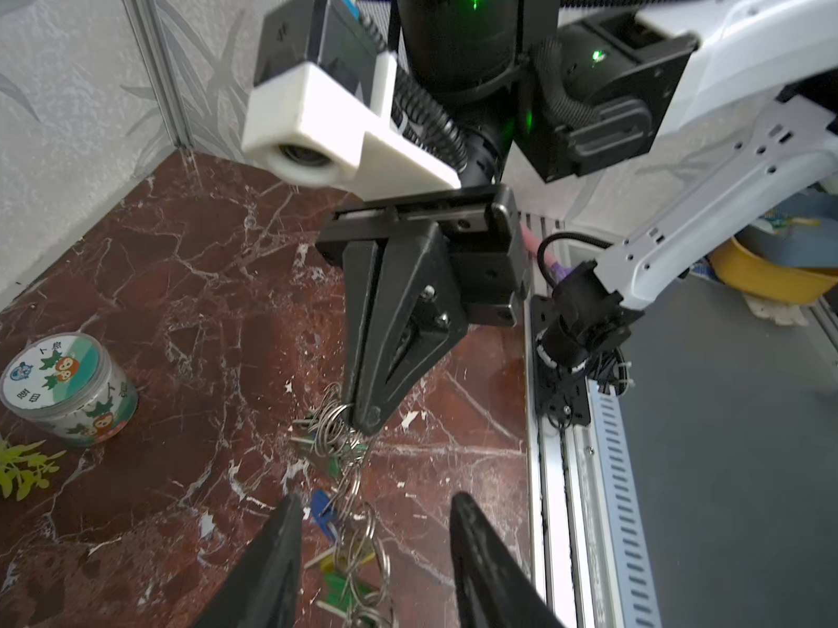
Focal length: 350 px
Current distance from fingertips to the printed round tin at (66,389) (inches)? No need to be exact.
Answer: around 15 inches
